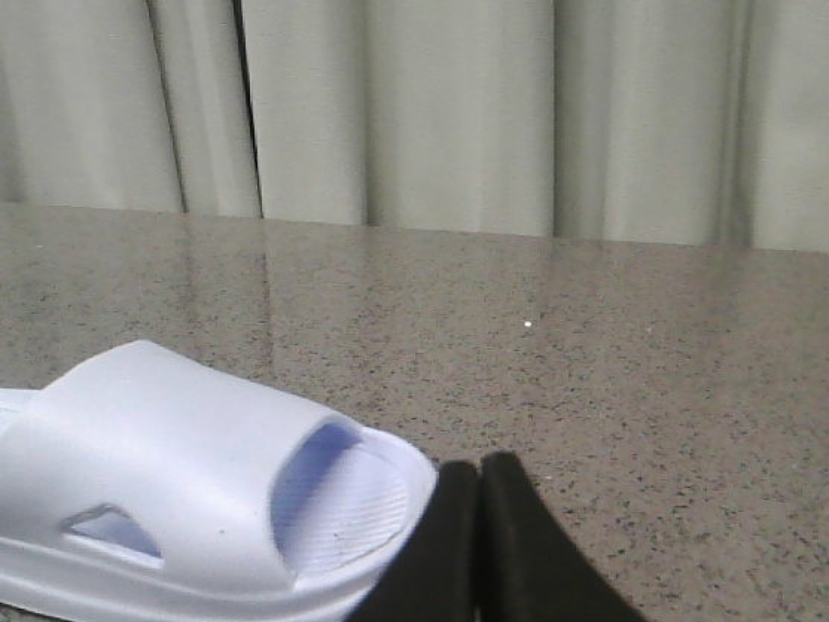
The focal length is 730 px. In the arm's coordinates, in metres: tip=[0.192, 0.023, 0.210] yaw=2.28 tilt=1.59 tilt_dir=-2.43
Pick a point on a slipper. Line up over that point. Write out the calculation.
Slipper: pixel (195, 493)
Where the gripper would land: below the picture
Offset right in the picture ≈ -0.082 m
Offset up in the picture ≈ 0.081 m
Picture right, in the arm's axes = (cos(yaw), sin(yaw)) = (cos(2.28), sin(2.28)) = (-0.651, 0.759)
Picture up, in the arm's axes = (-sin(yaw), cos(yaw)) = (-0.759, -0.651)
Move = offset right × picture right + offset up × picture up = -0.082 × (-0.651, 0.759) + 0.081 × (-0.759, -0.651) = (-0.008, -0.115) m
Goal = tip + move = (0.192, 0.023) + (-0.008, -0.115) = (0.184, -0.092) m
Distance to move = √((-0.008)² + (-0.115)²) = 0.115 m
Lined up to begin with (within 0.02 m)? 0.115 ≥ 0.02, so no
